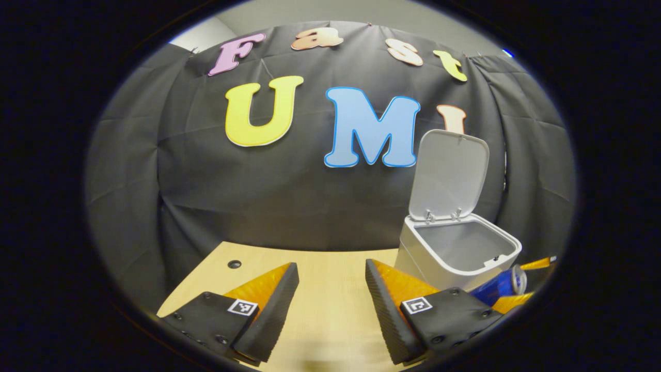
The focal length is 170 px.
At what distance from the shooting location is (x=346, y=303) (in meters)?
0.38

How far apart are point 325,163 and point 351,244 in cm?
38.8

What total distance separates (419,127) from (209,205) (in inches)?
38.31

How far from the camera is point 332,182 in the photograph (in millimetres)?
593

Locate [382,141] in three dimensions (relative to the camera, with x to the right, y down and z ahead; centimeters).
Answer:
(19.6, -20.7, 56.7)

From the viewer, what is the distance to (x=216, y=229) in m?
0.61

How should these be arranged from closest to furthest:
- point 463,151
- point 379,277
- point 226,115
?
point 379,277, point 463,151, point 226,115

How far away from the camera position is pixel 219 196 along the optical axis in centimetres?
57.9

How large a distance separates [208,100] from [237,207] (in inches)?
22.76

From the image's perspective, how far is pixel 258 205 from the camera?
597 millimetres

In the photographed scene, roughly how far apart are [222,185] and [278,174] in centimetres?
25.1

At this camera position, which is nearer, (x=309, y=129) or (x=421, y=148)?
(x=421, y=148)

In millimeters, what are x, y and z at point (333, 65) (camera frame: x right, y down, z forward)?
(15, -583, 492)

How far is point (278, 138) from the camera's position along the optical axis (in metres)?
0.55

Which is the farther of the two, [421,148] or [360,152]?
[360,152]

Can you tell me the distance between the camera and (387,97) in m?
0.53

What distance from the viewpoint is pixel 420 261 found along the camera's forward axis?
212mm

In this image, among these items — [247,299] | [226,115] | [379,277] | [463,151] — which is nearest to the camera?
[247,299]

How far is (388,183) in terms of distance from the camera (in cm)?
60.6

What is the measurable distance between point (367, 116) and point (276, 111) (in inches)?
13.35

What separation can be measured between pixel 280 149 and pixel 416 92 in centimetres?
64.6

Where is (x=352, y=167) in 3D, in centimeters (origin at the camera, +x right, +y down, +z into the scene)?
(8.2, -9.7, 58.3)

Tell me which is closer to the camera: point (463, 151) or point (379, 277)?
point (379, 277)
